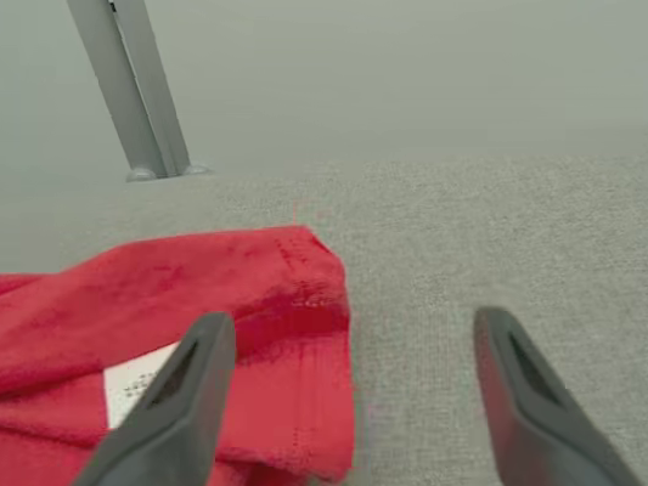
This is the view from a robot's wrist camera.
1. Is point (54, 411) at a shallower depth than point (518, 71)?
yes
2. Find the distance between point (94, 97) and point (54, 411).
~57.9 cm
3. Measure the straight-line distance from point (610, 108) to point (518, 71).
~12.3 cm
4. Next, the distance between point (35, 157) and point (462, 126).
~50.0 cm
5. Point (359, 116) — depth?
~68.7 cm
